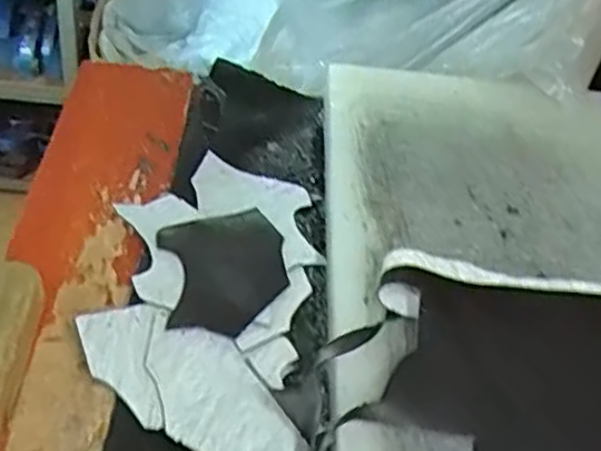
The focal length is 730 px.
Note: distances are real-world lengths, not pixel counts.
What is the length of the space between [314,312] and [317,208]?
0.111m

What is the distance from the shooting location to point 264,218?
0.627m

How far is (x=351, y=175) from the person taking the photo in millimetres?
628

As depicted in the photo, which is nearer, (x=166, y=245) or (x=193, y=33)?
(x=166, y=245)

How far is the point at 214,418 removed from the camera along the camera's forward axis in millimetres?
484

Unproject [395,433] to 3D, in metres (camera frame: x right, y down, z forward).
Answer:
(0.058, 0.126, 0.459)

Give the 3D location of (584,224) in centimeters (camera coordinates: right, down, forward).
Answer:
(23.6, -0.1, 60.7)

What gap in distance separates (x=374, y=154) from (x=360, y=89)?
0.264 ft

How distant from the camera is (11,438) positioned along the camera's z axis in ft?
1.469

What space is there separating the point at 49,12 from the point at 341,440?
126.3cm

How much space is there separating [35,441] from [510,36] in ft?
1.892

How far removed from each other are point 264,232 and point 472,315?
0.189 meters

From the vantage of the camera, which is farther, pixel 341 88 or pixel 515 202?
pixel 341 88

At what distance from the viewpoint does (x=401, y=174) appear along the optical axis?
2.079 feet

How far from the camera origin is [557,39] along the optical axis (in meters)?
0.680

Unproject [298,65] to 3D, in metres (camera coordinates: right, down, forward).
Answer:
(-0.002, -0.228, 1.029)

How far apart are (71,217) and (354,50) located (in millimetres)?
584

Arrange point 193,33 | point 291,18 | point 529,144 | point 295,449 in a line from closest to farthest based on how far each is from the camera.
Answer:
point 295,449 < point 529,144 < point 291,18 < point 193,33

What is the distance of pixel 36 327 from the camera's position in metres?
0.486

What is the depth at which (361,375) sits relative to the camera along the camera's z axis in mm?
492

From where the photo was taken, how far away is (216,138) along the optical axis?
645 millimetres

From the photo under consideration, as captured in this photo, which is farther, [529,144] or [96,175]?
[529,144]

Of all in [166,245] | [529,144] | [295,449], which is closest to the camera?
[295,449]
